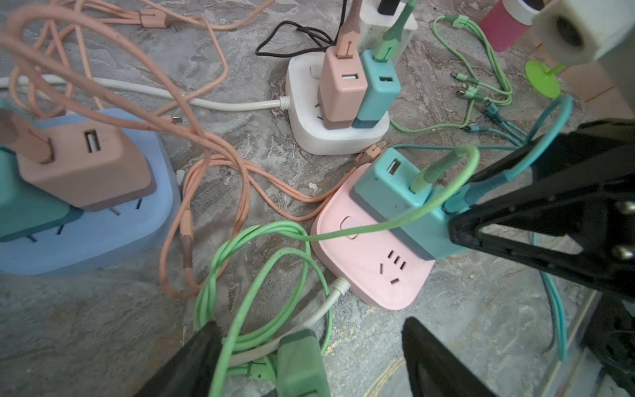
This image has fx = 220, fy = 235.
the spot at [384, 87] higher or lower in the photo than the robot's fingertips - Higher.
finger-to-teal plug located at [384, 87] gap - 6.5 inches.
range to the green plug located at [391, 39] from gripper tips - 7.3 inches.
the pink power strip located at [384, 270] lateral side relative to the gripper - Right.
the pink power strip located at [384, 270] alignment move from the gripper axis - Right: 2.3 inches and down: 1.4 inches.
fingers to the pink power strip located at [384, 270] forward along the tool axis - 2.8 inches.
